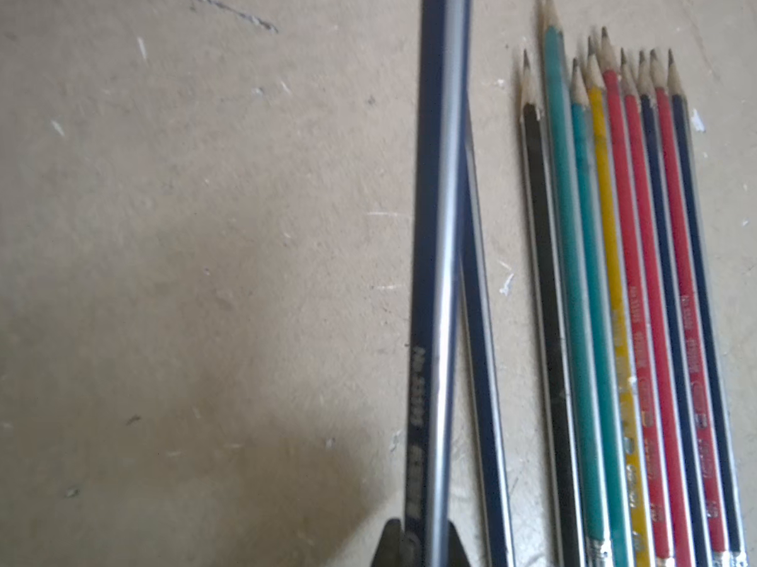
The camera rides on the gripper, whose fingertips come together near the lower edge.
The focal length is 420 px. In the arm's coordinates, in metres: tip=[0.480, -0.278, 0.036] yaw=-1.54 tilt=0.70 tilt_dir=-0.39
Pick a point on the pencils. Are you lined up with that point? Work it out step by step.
Pencils: pixel (633, 358)
Spot straight below the gripper: (394, 521)
Gap right in the picture ≈ 0.080 m
Gap up in the picture ≈ 0.041 m
Picture right, in the arm's axes = (cos(yaw), sin(yaw)) = (cos(-1.54), sin(-1.54)) = (0.031, -1.000)
Picture up, in the arm's axes = (-sin(yaw), cos(yaw)) = (1.000, 0.031)
Move = gap right × picture right + gap up × picture up = 0.080 × (0.031, -1.000) + 0.041 × (1.000, 0.031) = (0.043, -0.079) m
Goal = tip + move = (0.480, -0.278) + (0.043, -0.079) = (0.523, -0.357) m
Distance to move = √(0.043² + (-0.079)²) = 0.090 m
Lined up (within 0.02 m)? 0.090 ≥ 0.02, so no
